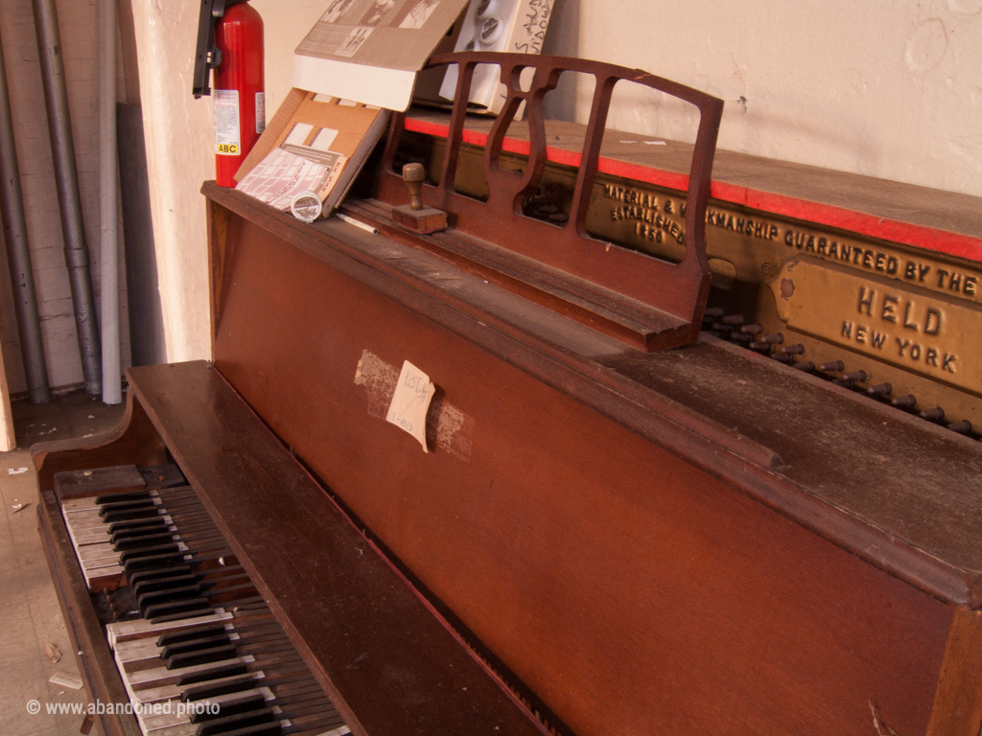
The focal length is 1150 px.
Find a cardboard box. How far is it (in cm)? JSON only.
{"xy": [311, 150], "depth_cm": 157.6}
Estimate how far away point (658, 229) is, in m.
1.223
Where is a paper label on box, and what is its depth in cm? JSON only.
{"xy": [292, 176], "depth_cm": 157.1}
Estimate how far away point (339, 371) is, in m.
1.474
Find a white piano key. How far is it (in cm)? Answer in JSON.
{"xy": [179, 691], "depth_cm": 130.7}
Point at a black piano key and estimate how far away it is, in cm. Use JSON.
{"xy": [218, 688], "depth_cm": 130.8}
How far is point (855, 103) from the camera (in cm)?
126.0
